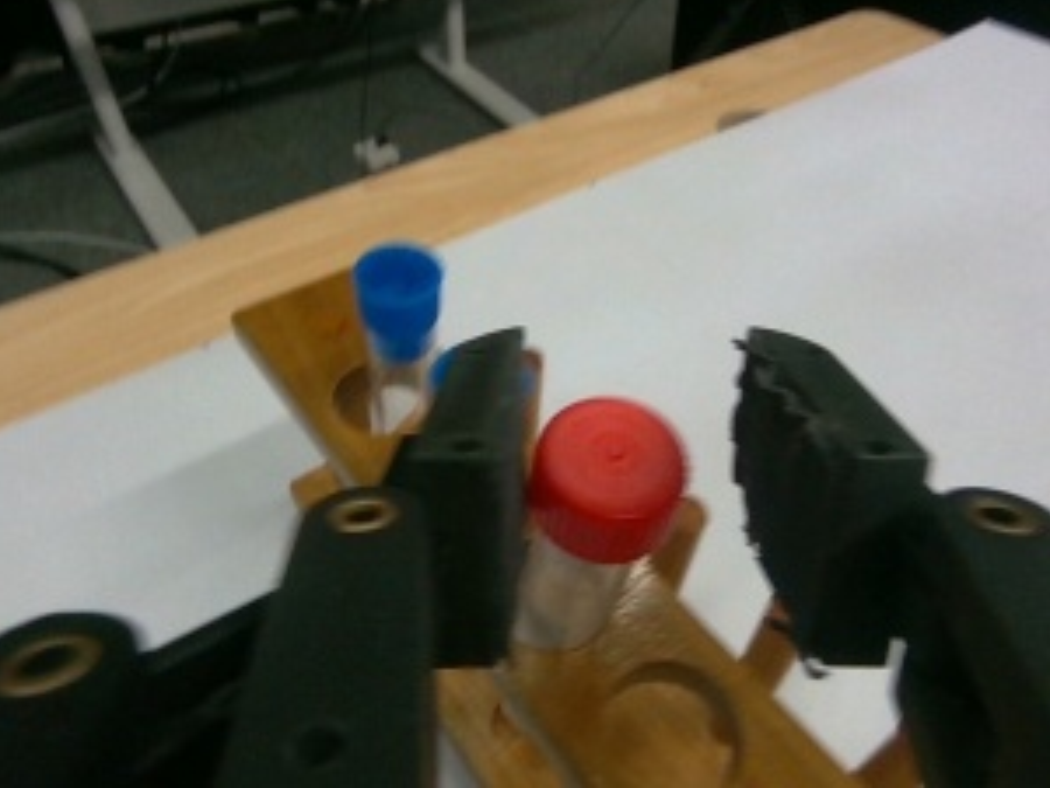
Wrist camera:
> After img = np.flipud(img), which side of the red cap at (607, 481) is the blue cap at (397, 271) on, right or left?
left
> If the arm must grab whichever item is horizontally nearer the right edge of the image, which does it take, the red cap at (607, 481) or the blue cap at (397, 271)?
the red cap
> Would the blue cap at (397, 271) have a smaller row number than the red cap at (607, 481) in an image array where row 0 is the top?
yes
